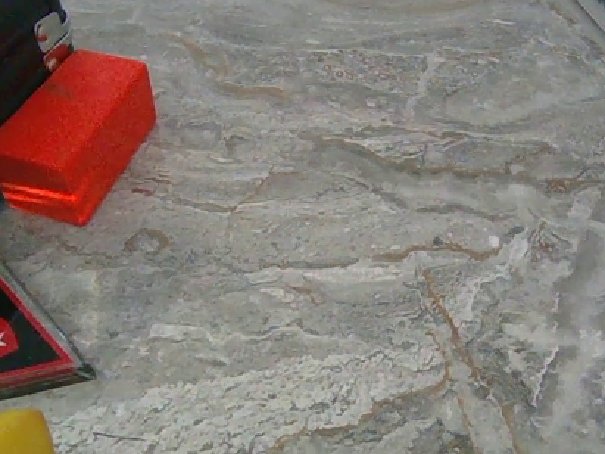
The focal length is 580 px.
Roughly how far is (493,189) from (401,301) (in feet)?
0.225

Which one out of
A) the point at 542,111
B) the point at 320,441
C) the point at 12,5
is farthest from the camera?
the point at 542,111

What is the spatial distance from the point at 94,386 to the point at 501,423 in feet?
0.387

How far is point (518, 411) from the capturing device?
16.8 cm

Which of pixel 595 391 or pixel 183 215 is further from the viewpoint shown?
pixel 183 215

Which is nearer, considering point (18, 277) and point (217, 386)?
point (217, 386)

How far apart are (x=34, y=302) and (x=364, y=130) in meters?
0.142

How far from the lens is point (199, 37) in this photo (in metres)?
0.282

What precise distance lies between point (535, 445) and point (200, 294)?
111 mm

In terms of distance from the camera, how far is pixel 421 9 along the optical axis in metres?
0.311

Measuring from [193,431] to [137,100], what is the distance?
0.124 metres

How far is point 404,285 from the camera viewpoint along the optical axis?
0.639 ft

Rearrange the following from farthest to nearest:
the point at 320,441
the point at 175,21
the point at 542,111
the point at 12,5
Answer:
the point at 175,21
the point at 542,111
the point at 12,5
the point at 320,441

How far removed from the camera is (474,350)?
0.592 feet

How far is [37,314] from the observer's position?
6.88 inches

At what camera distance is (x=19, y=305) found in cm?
17.6

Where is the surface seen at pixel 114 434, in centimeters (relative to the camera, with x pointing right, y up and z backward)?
(-5.1, -5.7, -16.0)

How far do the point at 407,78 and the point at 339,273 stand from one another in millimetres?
118

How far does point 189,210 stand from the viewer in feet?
0.695

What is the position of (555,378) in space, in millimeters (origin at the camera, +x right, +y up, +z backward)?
(79, -47, -175)

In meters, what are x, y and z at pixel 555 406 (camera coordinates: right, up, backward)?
(0.076, -0.054, -0.169)

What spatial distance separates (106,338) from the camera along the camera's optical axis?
178mm
